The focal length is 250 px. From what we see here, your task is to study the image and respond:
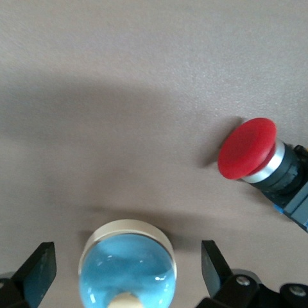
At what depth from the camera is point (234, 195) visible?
0.527 feet

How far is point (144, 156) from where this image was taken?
152 millimetres

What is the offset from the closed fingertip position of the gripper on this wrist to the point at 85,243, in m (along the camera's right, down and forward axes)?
(-0.029, 0.000, 0.001)

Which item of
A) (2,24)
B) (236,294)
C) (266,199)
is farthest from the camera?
(266,199)

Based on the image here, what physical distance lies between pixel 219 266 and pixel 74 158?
10.0 centimetres

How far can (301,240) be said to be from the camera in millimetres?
170

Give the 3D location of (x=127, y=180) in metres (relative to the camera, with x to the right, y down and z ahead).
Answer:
(-0.016, 0.016, 0.155)

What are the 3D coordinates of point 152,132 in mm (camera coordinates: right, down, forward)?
(-1, -13, 149)

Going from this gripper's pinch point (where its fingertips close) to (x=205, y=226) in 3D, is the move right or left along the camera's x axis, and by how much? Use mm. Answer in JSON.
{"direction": "right", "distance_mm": 51}

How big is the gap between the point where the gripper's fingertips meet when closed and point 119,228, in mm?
18

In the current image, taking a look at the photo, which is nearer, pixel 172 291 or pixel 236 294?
pixel 236 294

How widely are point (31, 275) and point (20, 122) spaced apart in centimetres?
8.5

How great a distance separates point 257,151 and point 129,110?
0.241 ft

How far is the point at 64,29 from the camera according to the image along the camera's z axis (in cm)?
13.5

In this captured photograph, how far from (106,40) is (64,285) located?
0.533 feet

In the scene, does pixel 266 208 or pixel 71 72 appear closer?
pixel 71 72

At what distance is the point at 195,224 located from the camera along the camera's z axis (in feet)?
0.538

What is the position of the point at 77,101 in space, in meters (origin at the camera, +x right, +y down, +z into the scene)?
(-0.045, -0.031, 0.143)

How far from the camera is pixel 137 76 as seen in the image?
0.142 m

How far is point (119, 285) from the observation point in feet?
0.426

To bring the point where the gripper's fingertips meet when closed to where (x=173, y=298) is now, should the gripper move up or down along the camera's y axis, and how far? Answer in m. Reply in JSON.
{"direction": "down", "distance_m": 0.043}

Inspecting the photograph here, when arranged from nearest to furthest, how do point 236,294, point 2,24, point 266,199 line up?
point 236,294 → point 2,24 → point 266,199

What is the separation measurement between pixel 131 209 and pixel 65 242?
50mm

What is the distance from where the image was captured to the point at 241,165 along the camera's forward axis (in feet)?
0.416

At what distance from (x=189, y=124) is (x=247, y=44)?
5.5 centimetres

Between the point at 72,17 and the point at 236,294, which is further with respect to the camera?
the point at 72,17

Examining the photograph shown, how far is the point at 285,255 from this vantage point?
0.172 m
